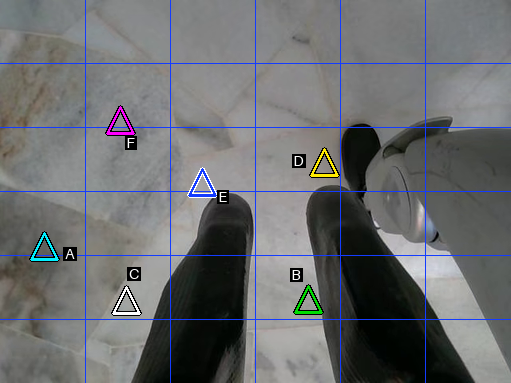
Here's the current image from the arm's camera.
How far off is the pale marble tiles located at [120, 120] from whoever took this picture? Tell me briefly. It's about 65.0 cm away.
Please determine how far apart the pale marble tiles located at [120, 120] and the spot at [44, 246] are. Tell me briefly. About 33.5 cm, straight-line.
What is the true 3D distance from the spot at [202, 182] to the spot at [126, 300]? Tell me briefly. Best guess: 32.5 cm.
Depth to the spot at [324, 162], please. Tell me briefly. Looks like 62.6 cm.
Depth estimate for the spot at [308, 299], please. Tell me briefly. I'd say 68.0 cm.
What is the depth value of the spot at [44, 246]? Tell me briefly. Approximately 70.9 cm.
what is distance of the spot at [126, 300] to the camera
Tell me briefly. Roughly 71.8 cm from the viewpoint.
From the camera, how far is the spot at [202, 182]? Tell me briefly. Maybe 65.5 cm.
